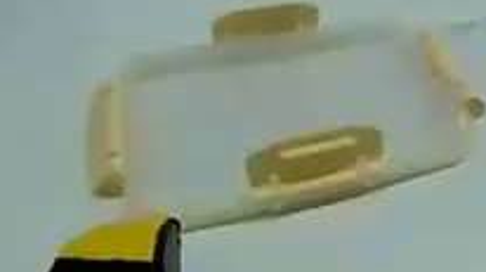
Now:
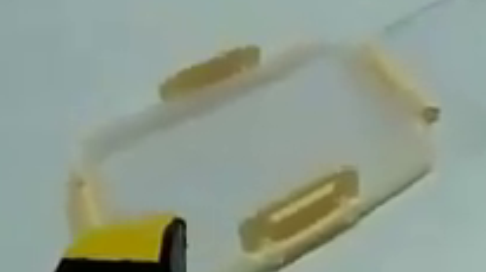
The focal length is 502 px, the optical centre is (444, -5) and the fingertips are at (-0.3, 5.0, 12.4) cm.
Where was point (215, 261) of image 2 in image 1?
[219, 189]
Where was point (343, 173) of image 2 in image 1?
[367, 130]
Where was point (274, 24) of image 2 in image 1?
[341, 1]
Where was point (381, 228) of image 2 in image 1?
[403, 200]
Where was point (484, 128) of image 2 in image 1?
out of view
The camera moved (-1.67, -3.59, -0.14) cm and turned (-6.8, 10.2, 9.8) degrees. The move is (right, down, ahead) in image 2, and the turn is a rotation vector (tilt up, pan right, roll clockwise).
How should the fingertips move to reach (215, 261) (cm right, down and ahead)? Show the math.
Match in image 1: (219, 189)
Lens distortion: too large to triangulate
Depth: about 18.7 cm
Right of the camera: about -10.4 cm
Down from the camera: about 12.0 cm
From the fingertips = (right, down, depth) - fingertips = (-10.4, 12.0, 18.7) - (-0.3, 5.0, 12.4) = (-10.1, 7.0, 6.3) cm
Between the fingers? no
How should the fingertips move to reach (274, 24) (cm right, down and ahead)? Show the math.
Match in image 1: (341, 1)
Lens distortion: small
With the camera's turn undone = (341, 1) rotated by (6.8, -10.2, -9.8) degrees = (241, -33)
Disparity in y = -33 - 24 = -57 px
Pixels from centre = -33 - (-5) = -28 px
Depth = (focal length * move down - pixels from centre * move ahead) / disparity = (502 * (-3.59) - (-28) * (-0.14)) / (-57) = (-1802.18 - 3.92) / (-57) = -1806.1 / (-57) = 31.7 cm
Right of the camera: about -11.2 cm
Down from the camera: about 1.9 cm
From the fingertips = (right, down, depth) - fingertips = (-11.2, 1.9, 31.7) - (-0.3, 5.0, 12.4) = (-10.9, -3.1, 19.3) cm
Between the fingers? no
